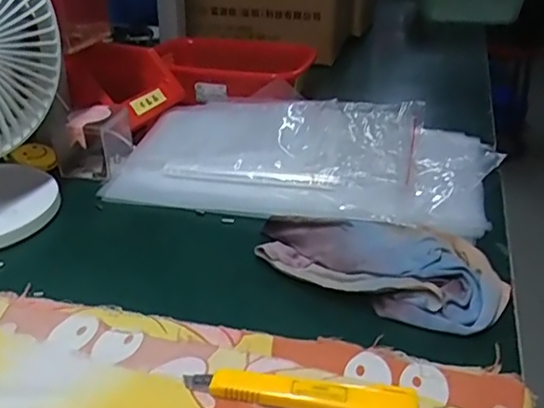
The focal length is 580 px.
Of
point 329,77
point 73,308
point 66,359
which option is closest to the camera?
point 66,359

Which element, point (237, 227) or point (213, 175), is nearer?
point (237, 227)

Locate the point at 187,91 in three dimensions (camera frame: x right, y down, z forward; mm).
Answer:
(-102, -137, 698)

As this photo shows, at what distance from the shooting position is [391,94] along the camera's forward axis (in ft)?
3.080

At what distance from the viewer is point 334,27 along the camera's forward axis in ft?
3.213

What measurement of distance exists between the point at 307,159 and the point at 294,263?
0.128 meters

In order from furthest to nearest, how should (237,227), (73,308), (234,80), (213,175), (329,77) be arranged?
(329,77) > (234,80) > (213,175) > (237,227) > (73,308)

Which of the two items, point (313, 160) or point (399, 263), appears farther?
point (313, 160)

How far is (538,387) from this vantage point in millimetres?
1466

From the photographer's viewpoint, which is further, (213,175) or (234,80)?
(234,80)

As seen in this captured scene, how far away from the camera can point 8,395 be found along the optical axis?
321 millimetres

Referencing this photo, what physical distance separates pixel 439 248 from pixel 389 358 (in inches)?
4.24

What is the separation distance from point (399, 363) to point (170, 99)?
1.430 feet

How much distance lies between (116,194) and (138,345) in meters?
0.206

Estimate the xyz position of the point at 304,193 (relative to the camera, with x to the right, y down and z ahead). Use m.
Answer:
(0.030, -0.010, 0.527)

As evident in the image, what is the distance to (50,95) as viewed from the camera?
47.4 cm

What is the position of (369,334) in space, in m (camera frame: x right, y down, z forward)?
(0.065, 0.087, 0.385)

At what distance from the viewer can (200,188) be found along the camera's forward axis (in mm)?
531

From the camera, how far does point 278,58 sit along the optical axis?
786mm

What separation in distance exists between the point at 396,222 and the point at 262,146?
0.507ft

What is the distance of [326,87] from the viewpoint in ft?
3.031

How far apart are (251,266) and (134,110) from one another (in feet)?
0.866

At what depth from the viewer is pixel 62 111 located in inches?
22.83
